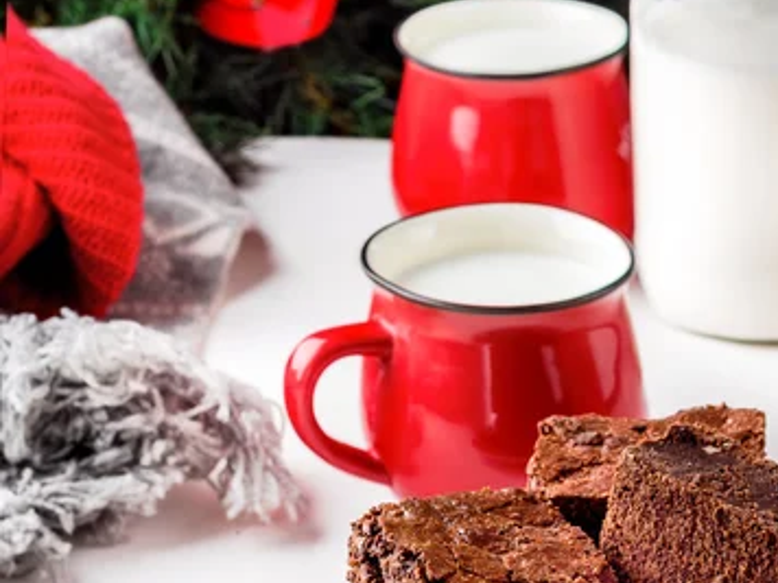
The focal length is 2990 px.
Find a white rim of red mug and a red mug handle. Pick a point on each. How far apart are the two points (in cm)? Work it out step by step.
White rim of red mug: pixel (494, 306), depth ≈ 85.2 cm
Red mug handle: pixel (309, 378), depth ≈ 87.5 cm
Difference in the image plane ≈ 5.7 cm
Depth difference = 87.5 - 85.2 = 2.3 cm
Straight-line distance = √(difference in the image plane² + depth difference²) = √(5.7² + 2.3²) = 6.1 cm
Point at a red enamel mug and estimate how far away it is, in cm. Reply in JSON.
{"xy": [477, 343], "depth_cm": 85.7}
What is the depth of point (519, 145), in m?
1.000
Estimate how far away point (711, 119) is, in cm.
95.9
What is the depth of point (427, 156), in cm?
102.4
